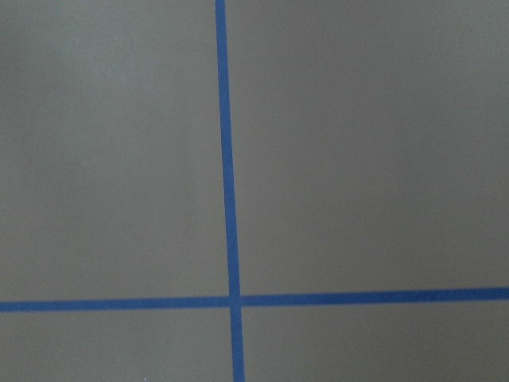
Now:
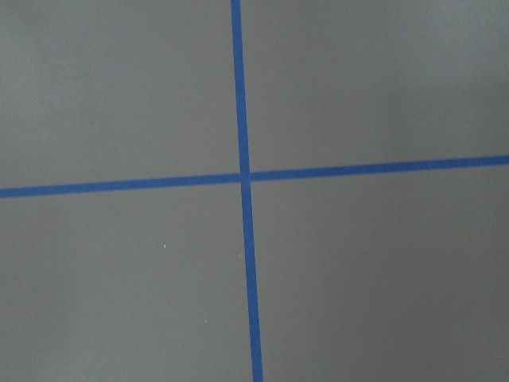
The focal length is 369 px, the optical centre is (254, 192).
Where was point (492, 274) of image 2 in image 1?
out of view
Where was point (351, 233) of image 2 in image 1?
out of view
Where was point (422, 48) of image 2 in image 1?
[450, 182]
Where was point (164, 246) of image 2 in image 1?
out of view
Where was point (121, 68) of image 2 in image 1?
[108, 200]
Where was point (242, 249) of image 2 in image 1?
out of view
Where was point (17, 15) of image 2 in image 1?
[9, 143]
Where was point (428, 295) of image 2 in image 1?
out of view
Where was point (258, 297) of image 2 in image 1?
out of view
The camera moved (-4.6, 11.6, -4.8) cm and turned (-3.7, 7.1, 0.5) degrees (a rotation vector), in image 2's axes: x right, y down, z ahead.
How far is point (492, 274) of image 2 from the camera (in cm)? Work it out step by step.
Same point in image 1: out of view, so can't triangulate
Depth by eye ≈ 36.0 cm
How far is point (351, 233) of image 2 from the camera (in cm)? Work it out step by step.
Same point in image 1: out of view, so can't triangulate
Depth by eye ≈ 36.8 cm
